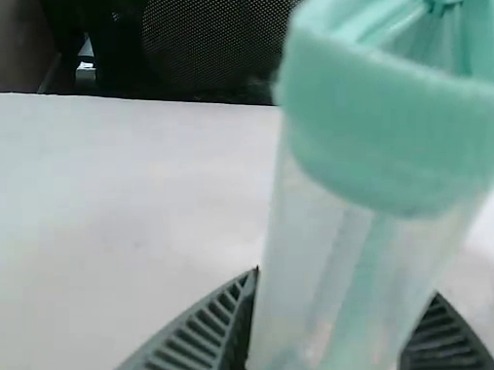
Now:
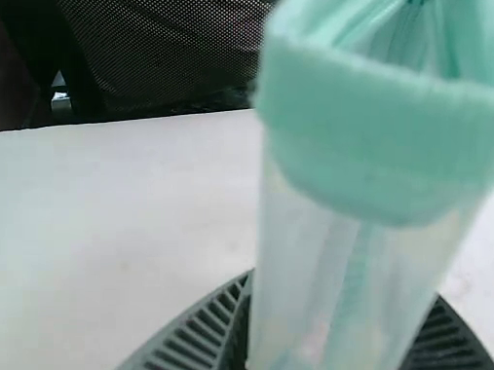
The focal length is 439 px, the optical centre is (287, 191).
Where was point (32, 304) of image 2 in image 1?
[34, 269]
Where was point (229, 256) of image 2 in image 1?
[236, 249]
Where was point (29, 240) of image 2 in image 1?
[39, 205]
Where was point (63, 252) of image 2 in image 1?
[71, 222]
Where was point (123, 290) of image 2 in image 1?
[126, 268]
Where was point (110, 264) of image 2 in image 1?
[117, 240]
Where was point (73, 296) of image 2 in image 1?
[76, 267]
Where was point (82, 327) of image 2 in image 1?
[81, 299]
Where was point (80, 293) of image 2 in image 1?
[83, 265]
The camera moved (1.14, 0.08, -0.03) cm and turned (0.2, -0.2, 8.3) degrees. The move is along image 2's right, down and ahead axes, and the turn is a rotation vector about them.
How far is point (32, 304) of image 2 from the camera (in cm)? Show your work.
In image 1: (34, 269)
Lens distortion: small
Corrected for the turn = (34, 269) rotated by (-0.2, 0.2, -8.3) degrees = (50, 306)
Shift in x = 50 - 32 = 18 px
Pixels from centre = 50 - 287 = -237 px
Depth = (focal length * move right - pixels from centre * move ahead) / shift = (439 * 1.14 - (-237) * (-0.03)) / 18 = (500.46 - 7.11) / 18 = 493.35 / 18 = 27.4 cm
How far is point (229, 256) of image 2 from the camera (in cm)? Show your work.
In image 1: (236, 249)
Lens distortion: small
Corrected for the turn = (236, 249) rotated by (-0.2, 0.2, -8.3) degrees = (247, 257)
Shift in x = 247 - 229 = 18 px
Pixels from centre = 247 - 287 = -40 px
Depth = (focal length * move right - pixels from centre * move ahead) / shift = (439 * 1.14 - (-40) * (-0.03)) / 18 = (500.46 - 1.2) / 18 = 499.26 / 18 = 27.7 cm
